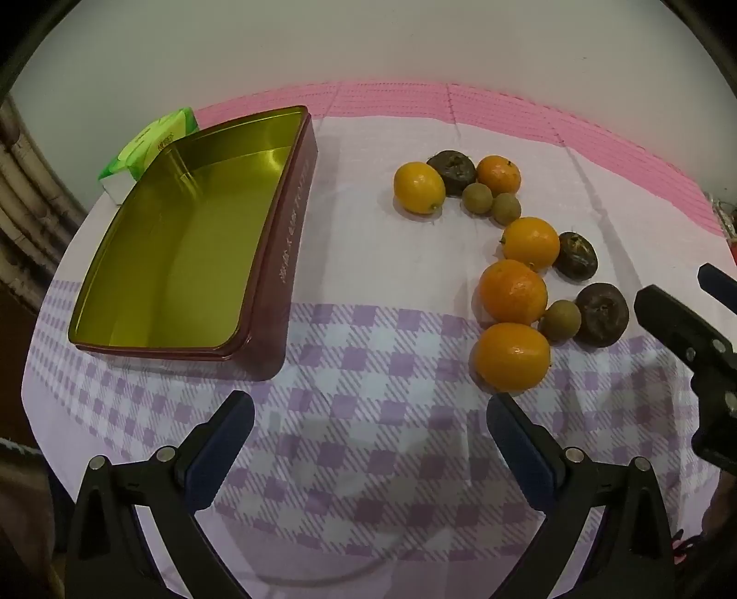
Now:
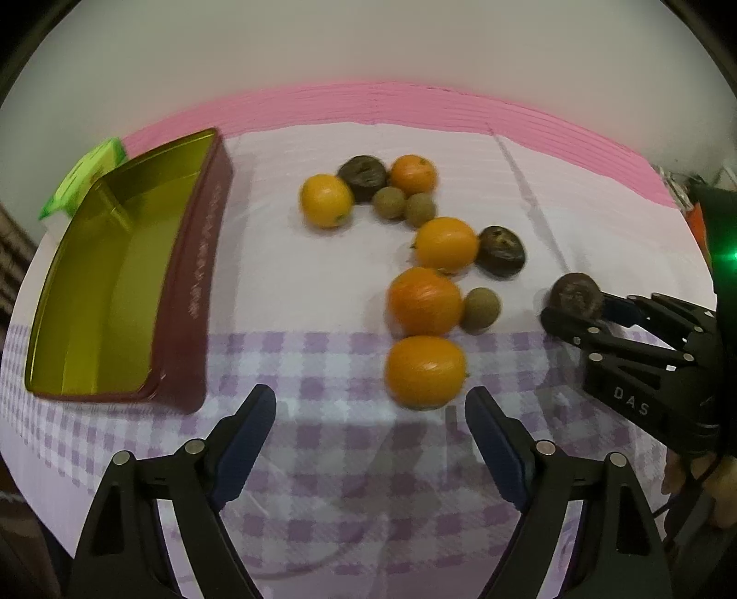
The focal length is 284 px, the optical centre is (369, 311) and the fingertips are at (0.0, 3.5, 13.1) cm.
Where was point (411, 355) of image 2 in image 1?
[504, 338]
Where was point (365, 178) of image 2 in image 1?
[456, 172]
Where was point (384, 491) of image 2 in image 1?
[460, 475]
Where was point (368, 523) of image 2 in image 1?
[438, 507]
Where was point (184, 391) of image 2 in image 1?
[260, 356]
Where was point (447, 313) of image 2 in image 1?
[538, 305]
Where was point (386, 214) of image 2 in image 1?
[475, 209]
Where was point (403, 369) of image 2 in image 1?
[497, 351]
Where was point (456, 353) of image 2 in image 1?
[543, 342]
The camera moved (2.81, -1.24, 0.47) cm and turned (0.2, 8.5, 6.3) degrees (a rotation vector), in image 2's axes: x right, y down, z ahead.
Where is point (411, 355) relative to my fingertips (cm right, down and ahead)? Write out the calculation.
Same point in image 1: (504, 338)
Lens distortion: too large to triangulate
Depth: about 12.5 cm
Right of the camera = (x - centre x) * depth / focal length = (411 - 369) * 12.5 / 284 = 1.8 cm
Down from the camera = (y - centre y) * depth / focal length = (355 - 311) * 12.5 / 284 = 1.9 cm
Offset = (right, down, depth) - fingertips = (1.8, 1.9, 12.5) - (0.0, 3.5, 13.1) = (1.8, -1.6, -0.6) cm
Between the fingers? maybe
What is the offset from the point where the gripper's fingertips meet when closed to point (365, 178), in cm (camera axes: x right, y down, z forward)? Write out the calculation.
Same point in image 1: (456, 172)
Lens distortion: too large to triangulate
Depth: about 19.5 cm
Right of the camera: about -0.3 cm
Down from the camera: about -9.9 cm
Offset = (right, down, depth) - fingertips = (-0.3, -9.9, 19.5) - (0.0, 3.5, 13.1) = (-0.3, -13.4, 6.4) cm
Between the fingers? no
